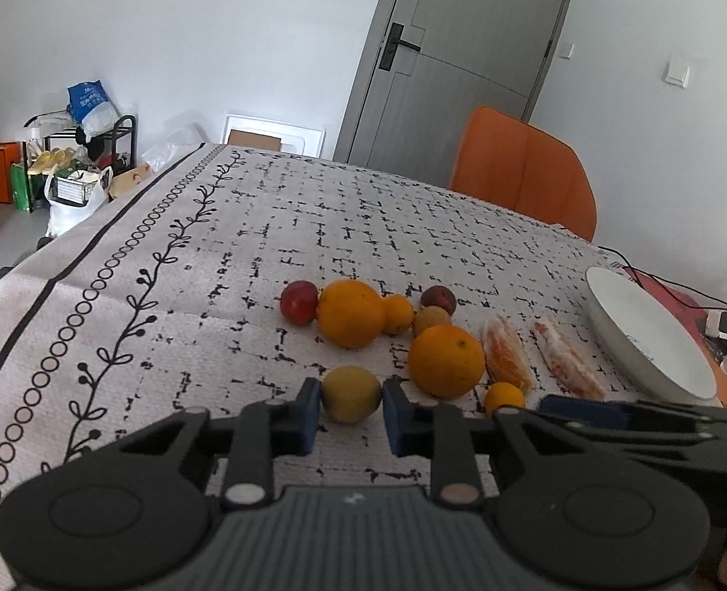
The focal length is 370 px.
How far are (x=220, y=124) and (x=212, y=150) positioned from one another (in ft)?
4.349

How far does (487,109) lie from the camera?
733 mm

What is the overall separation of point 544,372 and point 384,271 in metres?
0.145

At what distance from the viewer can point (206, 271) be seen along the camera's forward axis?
0.721 ft

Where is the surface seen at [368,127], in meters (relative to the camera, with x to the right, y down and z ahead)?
(0.028, -0.787, 1.592)

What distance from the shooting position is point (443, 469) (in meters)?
0.068

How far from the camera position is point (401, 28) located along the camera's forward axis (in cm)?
131.0

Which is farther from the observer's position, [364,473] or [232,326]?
[232,326]

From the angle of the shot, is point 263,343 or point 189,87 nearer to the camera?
point 263,343

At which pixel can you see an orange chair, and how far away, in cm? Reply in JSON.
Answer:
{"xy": [525, 169], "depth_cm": 82.0}

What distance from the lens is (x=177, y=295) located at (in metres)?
0.198

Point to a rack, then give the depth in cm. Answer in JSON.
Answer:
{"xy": [119, 131], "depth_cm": 130.8}

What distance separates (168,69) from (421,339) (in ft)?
5.888

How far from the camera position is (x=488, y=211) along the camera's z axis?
1.691ft

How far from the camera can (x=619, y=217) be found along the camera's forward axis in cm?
104.2

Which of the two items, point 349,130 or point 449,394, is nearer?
point 449,394

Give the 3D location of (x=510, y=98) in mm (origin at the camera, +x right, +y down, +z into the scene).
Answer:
(742, -986, 1536)

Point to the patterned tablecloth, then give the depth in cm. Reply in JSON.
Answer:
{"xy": [161, 277], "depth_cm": 20.6}

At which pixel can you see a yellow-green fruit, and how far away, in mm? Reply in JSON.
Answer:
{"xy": [351, 393], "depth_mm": 148}

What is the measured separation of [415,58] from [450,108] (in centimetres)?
30.4

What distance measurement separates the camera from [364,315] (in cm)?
19.8
